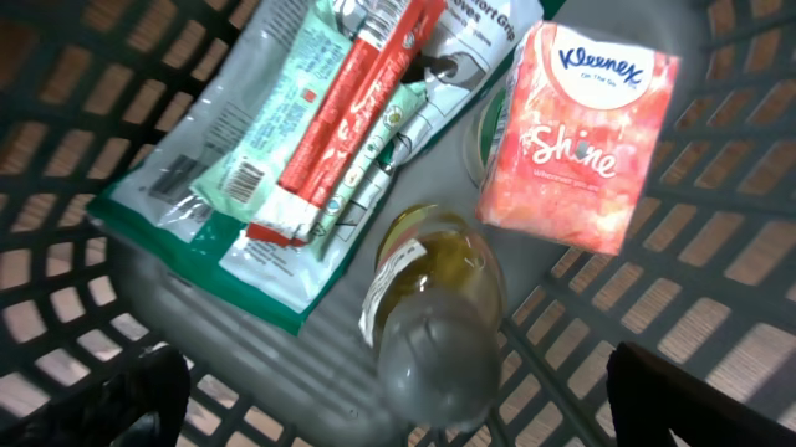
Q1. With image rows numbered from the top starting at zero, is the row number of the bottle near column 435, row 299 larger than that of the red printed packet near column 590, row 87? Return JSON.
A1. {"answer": "yes"}

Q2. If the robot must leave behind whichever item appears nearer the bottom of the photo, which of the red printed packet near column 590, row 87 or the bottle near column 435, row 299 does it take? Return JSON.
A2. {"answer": "the red printed packet"}

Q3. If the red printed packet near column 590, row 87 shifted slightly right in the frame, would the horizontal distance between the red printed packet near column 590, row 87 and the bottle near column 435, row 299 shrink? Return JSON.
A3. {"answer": "no"}

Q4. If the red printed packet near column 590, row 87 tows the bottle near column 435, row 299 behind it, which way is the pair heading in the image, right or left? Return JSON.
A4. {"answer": "right"}

